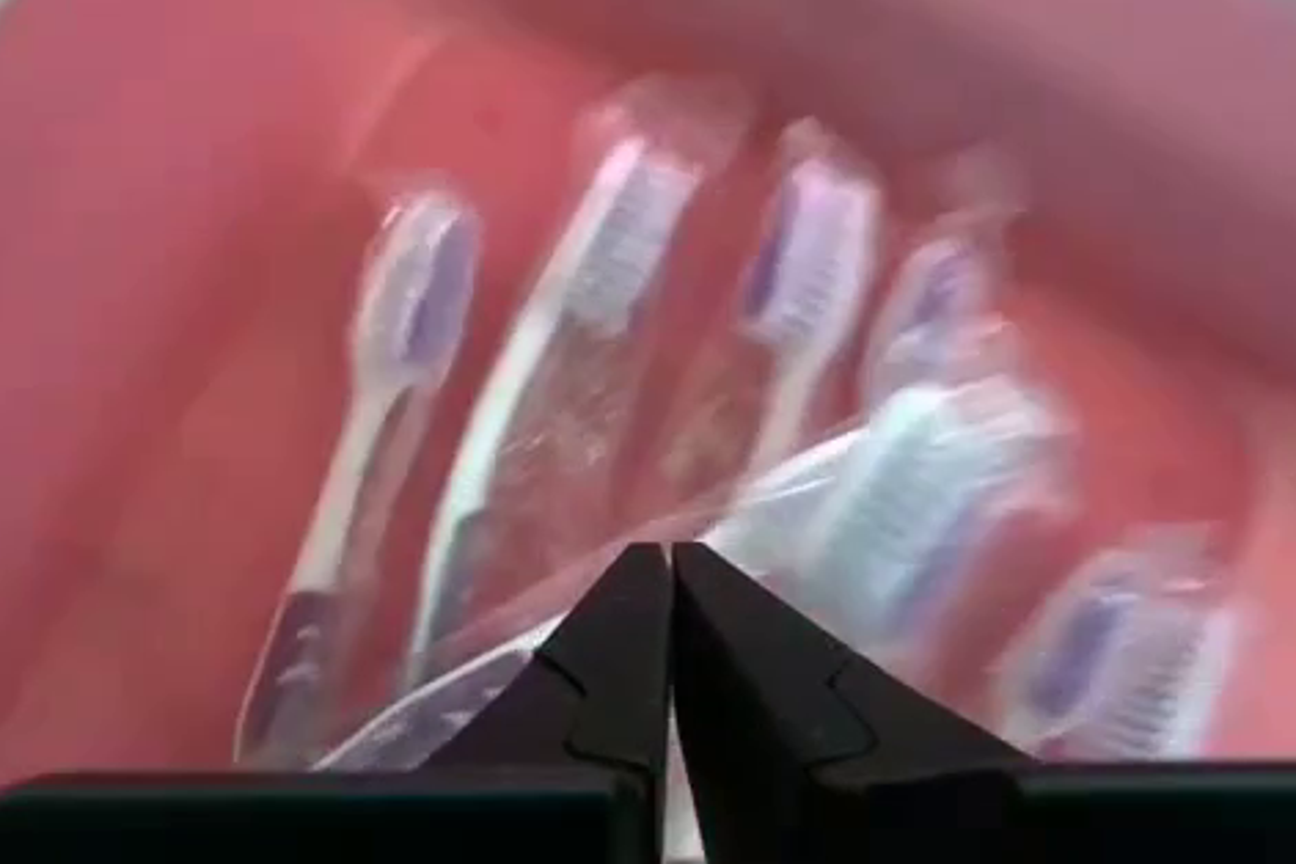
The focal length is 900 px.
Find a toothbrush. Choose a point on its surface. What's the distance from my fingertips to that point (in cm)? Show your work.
Where the fingertips would meet: pixel (688, 590), depth ≈ 10.9 cm
Toothbrush: pixel (405, 331), depth ≈ 13.9 cm
Forward = object depth - fingertip depth = 13.9 - 10.9 = 3.0 cm
Right of the fingertips ≈ -4.1 cm
Down from the fingertips ≈ -3.5 cm
Total distance = √(forward² + right² + down²) = √(3.0² + (-4.1)² + (-3.5)²) = 6.2 cm
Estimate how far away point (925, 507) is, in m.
0.114
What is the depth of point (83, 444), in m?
0.143
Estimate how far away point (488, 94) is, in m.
0.148
